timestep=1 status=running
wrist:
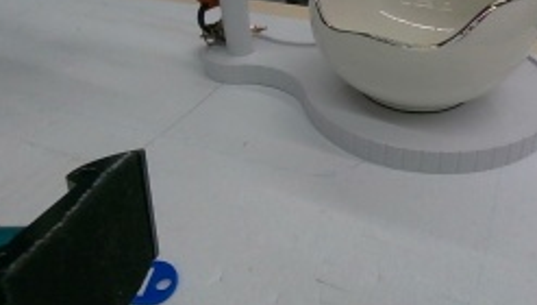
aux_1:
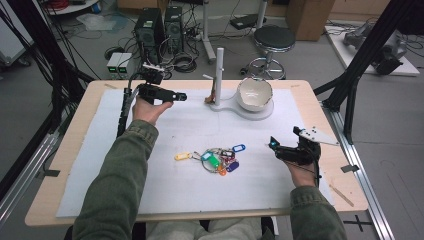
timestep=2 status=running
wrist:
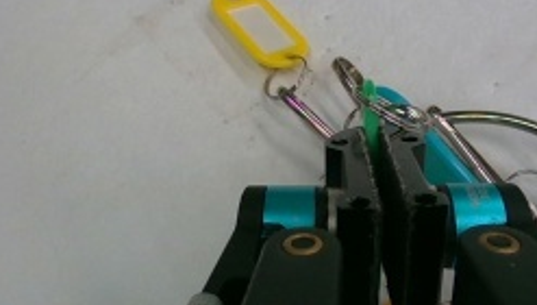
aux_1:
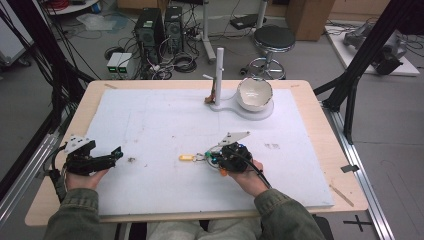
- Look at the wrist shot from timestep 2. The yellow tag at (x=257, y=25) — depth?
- I'd estimate 18.0 cm.
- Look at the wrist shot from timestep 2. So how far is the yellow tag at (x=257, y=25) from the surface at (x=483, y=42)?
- About 8.4 cm, straight-line.
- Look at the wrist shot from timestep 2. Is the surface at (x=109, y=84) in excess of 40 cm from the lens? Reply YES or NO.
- NO
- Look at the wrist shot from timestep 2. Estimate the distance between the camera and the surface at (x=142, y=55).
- I'd say 18.4 cm.
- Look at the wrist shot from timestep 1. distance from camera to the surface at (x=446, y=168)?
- Depth: 25.0 cm.
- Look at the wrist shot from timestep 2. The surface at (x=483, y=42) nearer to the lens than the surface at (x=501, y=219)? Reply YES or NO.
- NO
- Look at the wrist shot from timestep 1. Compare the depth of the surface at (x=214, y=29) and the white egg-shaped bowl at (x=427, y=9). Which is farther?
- I think the surface at (x=214, y=29).
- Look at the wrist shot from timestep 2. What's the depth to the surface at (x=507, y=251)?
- Depth: 6.4 cm.
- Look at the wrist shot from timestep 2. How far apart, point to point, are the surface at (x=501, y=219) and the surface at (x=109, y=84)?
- About 14.5 cm apart.
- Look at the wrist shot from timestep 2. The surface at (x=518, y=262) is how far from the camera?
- Its depth is about 6.1 cm.
